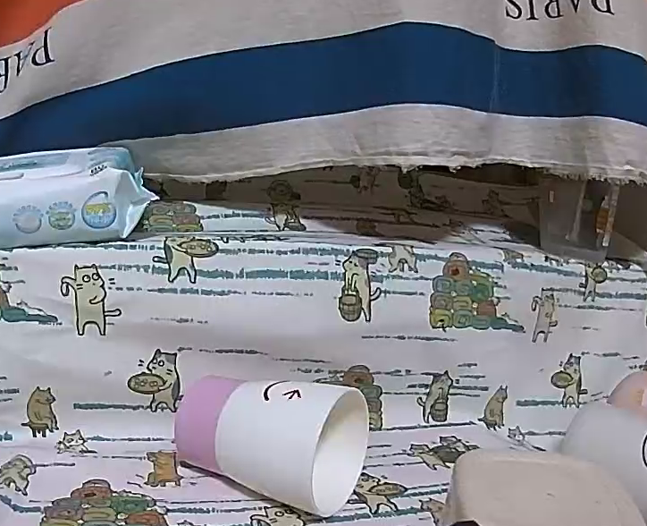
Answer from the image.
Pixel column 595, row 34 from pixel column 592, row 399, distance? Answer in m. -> 0.348
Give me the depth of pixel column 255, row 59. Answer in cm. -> 42.0
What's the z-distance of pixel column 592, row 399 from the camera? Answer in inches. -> 20.2
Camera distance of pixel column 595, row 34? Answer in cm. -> 41.6
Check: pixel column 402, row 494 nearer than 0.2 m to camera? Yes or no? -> no
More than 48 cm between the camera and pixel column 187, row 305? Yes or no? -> no
